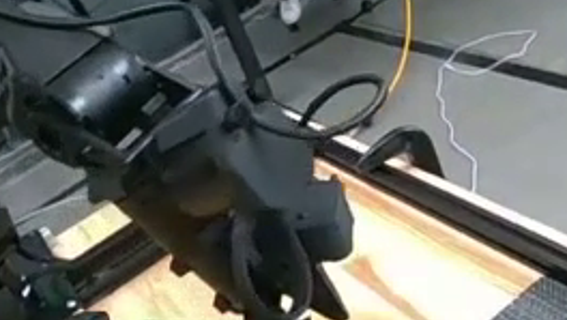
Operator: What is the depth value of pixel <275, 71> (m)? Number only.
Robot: 3.33
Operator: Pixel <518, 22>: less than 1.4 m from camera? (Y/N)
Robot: N
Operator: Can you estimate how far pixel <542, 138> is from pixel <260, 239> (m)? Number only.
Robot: 1.92
